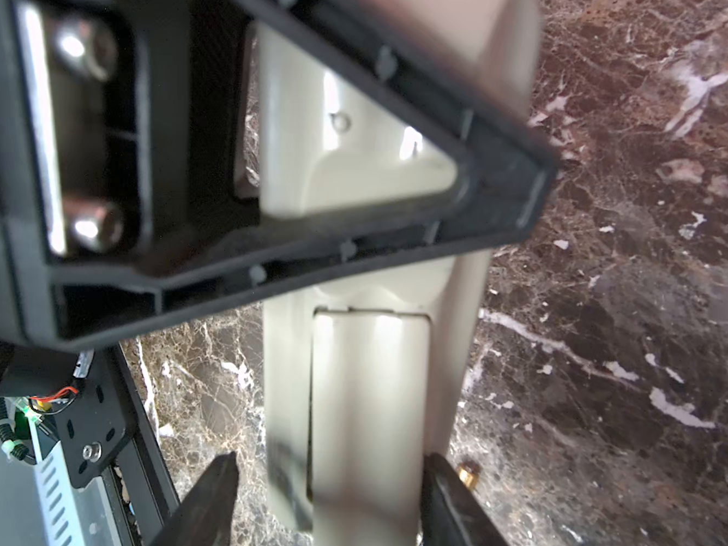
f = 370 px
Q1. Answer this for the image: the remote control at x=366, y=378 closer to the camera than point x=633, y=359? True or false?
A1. true

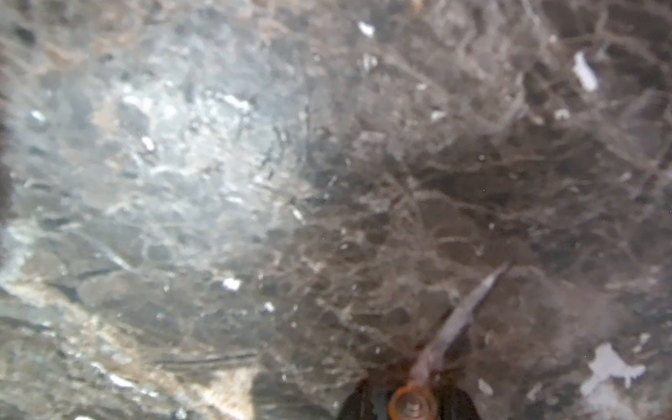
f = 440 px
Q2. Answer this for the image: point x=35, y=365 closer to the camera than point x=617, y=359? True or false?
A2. false

